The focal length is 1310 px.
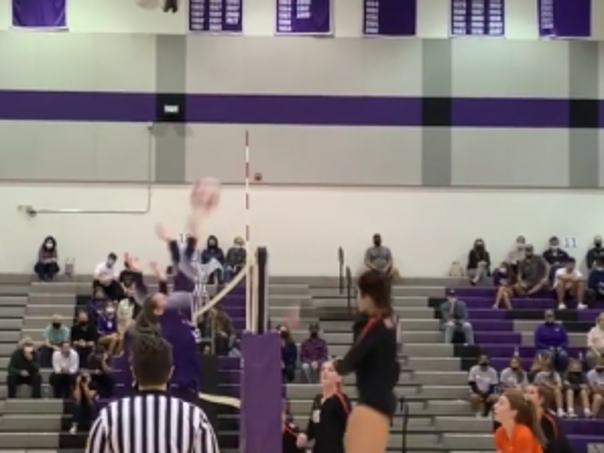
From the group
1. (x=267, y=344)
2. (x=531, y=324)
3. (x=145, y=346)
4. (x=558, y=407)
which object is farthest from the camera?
(x=531, y=324)

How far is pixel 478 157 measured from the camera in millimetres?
27451

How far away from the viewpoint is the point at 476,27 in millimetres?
27265

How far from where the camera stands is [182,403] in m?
5.14

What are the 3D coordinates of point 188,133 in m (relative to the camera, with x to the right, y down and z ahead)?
(-2.32, -1.90, 26.62)

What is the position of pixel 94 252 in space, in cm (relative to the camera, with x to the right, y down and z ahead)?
(-420, 53, 2636)

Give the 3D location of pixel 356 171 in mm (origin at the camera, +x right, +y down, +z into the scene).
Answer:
(1116, -1128, 27093)

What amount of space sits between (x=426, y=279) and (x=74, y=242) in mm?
7180

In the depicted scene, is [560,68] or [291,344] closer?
[291,344]

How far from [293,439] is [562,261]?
15.0m

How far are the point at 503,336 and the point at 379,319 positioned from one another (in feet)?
56.8

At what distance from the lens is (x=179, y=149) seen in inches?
1045

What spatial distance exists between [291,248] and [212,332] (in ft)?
23.5

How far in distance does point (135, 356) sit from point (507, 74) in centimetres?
2317

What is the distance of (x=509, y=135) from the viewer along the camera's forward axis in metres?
27.5

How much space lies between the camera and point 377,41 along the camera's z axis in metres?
27.2

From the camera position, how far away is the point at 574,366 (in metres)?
22.0

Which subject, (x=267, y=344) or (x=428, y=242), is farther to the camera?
(x=428, y=242)

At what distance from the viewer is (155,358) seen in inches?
203

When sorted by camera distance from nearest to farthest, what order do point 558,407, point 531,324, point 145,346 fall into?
point 145,346 → point 558,407 → point 531,324

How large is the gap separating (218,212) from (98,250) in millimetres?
2579

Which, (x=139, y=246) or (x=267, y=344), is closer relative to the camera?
(x=267, y=344)

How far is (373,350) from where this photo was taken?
7566mm
